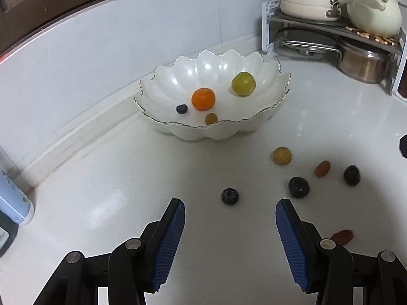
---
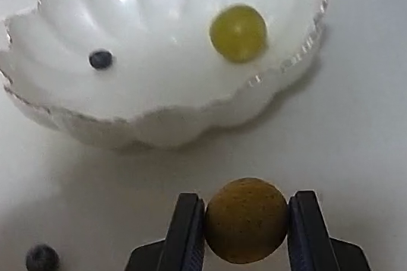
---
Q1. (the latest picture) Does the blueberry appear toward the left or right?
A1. left

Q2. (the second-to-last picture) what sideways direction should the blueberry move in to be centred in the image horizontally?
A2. left

